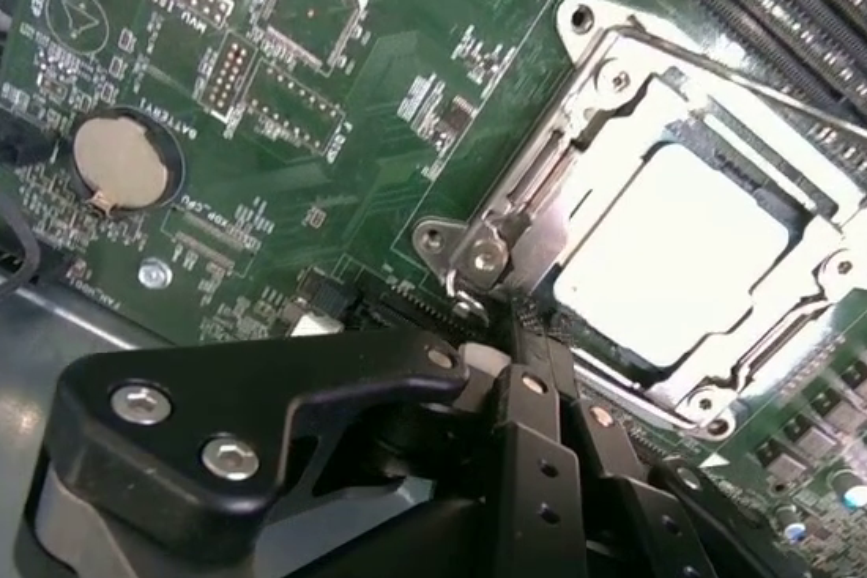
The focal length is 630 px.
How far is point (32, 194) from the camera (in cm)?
14.4
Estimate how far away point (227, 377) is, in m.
0.081
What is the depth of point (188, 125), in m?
0.136
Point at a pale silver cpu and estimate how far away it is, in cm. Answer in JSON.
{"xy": [675, 254], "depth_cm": 14.1}
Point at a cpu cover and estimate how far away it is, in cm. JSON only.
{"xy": [612, 118], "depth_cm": 12.8}
